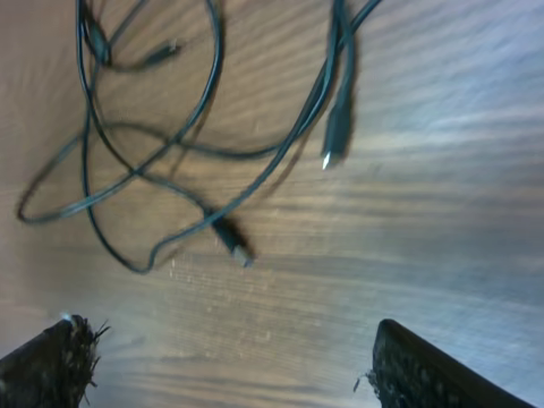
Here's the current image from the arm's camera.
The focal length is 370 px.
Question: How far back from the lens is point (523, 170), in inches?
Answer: 6.8

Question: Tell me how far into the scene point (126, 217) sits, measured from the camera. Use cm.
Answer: 32.3

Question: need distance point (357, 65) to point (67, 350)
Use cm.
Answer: 18.6

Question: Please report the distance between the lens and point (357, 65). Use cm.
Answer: 20.0

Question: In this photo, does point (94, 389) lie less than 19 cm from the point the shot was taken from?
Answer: no

